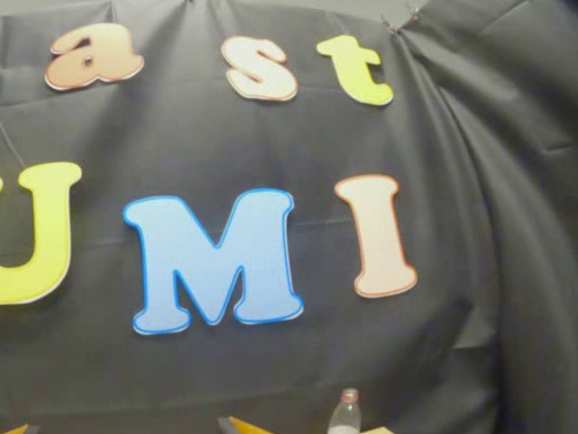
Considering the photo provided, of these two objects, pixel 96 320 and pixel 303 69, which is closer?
pixel 96 320

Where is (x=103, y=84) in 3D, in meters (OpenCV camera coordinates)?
(-0.411, -0.385, 0.772)

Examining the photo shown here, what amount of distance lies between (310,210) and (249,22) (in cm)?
66.0

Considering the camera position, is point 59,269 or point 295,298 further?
point 295,298

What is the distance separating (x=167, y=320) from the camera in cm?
70.0

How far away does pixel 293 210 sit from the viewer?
2.851 ft

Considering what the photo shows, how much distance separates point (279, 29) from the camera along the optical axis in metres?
1.02

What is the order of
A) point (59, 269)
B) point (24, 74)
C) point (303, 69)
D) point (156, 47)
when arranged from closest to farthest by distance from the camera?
point (59, 269)
point (24, 74)
point (156, 47)
point (303, 69)

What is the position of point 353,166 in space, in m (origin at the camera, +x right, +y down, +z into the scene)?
(0.180, -0.149, 0.972)

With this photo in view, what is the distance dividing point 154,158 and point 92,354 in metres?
0.51

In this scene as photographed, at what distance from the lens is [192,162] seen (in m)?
0.81

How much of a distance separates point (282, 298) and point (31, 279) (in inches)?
21.53

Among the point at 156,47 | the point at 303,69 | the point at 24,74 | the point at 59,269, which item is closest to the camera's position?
the point at 59,269

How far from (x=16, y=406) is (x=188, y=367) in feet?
1.32

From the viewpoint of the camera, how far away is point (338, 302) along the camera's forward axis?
2.826 ft

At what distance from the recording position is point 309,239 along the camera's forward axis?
0.87m

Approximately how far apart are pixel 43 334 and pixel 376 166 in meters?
0.95

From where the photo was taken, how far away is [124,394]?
630 millimetres

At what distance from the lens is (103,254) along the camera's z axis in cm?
67.9

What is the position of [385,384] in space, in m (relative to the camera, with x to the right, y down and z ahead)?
(0.303, 0.466, 0.880)

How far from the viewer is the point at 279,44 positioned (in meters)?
1.00

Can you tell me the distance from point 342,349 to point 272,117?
65.1cm

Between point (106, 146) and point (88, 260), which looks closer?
point (88, 260)
